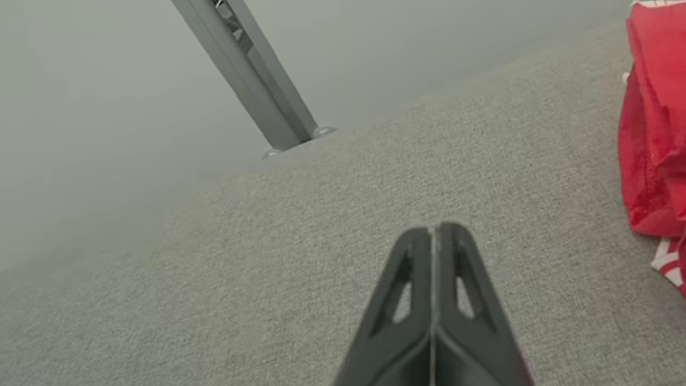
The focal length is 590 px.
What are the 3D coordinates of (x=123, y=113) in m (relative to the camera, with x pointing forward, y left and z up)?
(0.817, 0.283, 0.104)

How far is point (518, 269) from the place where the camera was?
0.267 m

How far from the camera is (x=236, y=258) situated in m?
0.387

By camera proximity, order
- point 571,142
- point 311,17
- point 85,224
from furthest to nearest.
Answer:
point 85,224
point 311,17
point 571,142

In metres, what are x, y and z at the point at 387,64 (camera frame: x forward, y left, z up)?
(0.754, -0.056, 0.164)

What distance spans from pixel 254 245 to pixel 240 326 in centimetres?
7.2

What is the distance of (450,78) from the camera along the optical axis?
0.756m

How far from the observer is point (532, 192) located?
0.996 feet

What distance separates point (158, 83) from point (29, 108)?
0.175 meters

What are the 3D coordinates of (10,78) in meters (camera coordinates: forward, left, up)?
(0.796, 0.413, 0.143)

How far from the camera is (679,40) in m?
0.218

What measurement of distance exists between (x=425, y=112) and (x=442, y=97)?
0.026 metres

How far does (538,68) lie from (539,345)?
25.9 centimetres

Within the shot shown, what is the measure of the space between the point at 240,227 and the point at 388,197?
0.378 ft

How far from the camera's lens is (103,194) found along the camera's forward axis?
89.7cm

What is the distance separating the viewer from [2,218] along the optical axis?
3.073 ft

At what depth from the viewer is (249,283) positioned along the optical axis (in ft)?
1.170

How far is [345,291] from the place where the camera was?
310 mm

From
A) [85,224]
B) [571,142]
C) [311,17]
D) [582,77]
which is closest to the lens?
[571,142]

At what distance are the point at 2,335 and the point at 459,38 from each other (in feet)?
1.811

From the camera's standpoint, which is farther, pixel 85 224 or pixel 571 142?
pixel 85 224

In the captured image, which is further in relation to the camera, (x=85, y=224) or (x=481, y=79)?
(x=85, y=224)

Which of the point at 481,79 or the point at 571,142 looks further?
the point at 481,79
